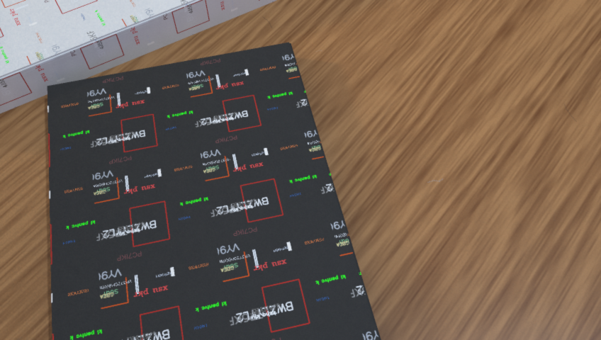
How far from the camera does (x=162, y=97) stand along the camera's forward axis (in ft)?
1.10

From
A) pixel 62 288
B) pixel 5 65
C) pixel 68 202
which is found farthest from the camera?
pixel 5 65

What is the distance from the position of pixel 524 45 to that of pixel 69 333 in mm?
292

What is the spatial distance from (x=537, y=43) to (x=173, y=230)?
0.785 feet

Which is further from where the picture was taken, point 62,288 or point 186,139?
point 186,139

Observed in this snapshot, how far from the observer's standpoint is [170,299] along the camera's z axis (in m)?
0.28

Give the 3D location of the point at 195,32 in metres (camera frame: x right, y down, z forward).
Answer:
(-0.064, -0.083, 0.377)

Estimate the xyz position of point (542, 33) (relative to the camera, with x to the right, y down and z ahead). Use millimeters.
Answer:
(146, -82, 374)

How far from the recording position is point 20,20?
351 millimetres

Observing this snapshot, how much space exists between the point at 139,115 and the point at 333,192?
0.11 meters

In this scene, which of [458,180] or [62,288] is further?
[458,180]

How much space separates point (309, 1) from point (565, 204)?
0.19 metres

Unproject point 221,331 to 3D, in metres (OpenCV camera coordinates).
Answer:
(-0.034, 0.069, 0.267)

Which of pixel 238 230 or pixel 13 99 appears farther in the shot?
pixel 13 99

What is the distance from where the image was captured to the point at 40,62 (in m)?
0.34

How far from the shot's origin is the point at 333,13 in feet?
1.26

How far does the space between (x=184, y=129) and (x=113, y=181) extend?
0.04m

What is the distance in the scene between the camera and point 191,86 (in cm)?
33.9

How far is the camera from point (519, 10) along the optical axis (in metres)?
0.38

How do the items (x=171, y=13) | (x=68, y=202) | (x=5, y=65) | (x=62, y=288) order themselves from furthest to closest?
(x=171, y=13) > (x=5, y=65) > (x=68, y=202) > (x=62, y=288)

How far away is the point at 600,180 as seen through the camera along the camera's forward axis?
1.046 ft

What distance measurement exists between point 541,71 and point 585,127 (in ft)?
0.14

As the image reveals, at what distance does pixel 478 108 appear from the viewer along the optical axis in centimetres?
34.4
